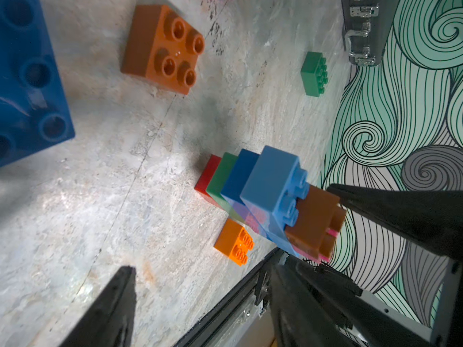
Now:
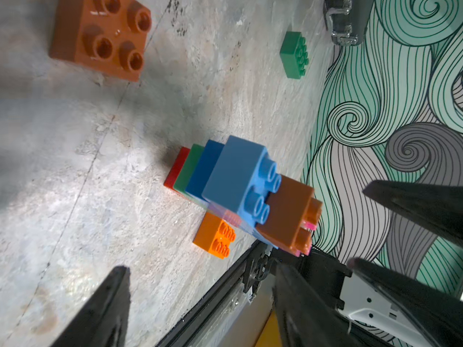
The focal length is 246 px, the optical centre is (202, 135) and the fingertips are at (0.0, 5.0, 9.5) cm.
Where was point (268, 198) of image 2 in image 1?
[298, 203]
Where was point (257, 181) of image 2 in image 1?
[289, 187]
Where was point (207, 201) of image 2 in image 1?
[243, 203]
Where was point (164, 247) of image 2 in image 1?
[189, 248]
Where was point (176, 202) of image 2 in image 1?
[203, 206]
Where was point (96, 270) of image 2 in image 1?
[135, 261]
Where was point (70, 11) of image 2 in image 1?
[142, 36]
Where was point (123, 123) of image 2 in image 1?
[167, 130]
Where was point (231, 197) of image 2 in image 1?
[267, 199]
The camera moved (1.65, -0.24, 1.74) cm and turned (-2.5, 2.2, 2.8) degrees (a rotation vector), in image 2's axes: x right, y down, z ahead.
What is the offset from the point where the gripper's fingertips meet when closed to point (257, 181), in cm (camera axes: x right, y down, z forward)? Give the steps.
In image 1: (289, 187)
Lens distortion: small
Corrected for the turn = (289, 187) rotated by (2.5, -2.2, -2.8) degrees = (280, 171)
Disparity in x = 280 - 257 = 23 px
Pixels from centre = 280 - 202 = 78 px
Depth = (focal length * move right - pixels from centre * move ahead) / disparity = (246 * 1.65 - 78 * 1.74) / 23 = (405.9 - 135.72) / 23 = 270.18 / 23 = 11.7 cm
Right of the camera = (x - centre x) * depth / focal length = (257 - 202) * 11.7 / 246 = 2.6 cm
Down from the camera = (y - centre y) * depth / focal length = (181 - 135) * 11.7 / 246 = 2.2 cm
Offset = (right, down, depth) - fingertips = (2.6, 2.2, 11.7) - (0.0, 5.0, 9.5) = (2.6, -2.8, 2.2) cm
Between the fingers? no
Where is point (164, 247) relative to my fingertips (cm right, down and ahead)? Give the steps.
In image 1: (189, 248)
Lens distortion: small
Corrected for the turn = (189, 248) rotated by (2.5, -2.2, -2.8) degrees = (185, 236)
Disparity in x = 185 - 164 = 21 px
Pixels from centre = 185 - 202 = -17 px
Depth = (focal length * move right - pixels from centre * move ahead) / disparity = (246 * 1.65 - (-17) * 1.74) / 21 = (405.9 - (-29.58)) / 21 = 435.48 / 21 = 20.7 cm
Right of the camera: about -3.2 cm
Down from the camera: about 8.9 cm
Offset = (right, down, depth) - fingertips = (-3.2, 8.9, 20.7) - (0.0, 5.0, 9.5) = (-3.2, 3.9, 11.2) cm
Between the fingers? no
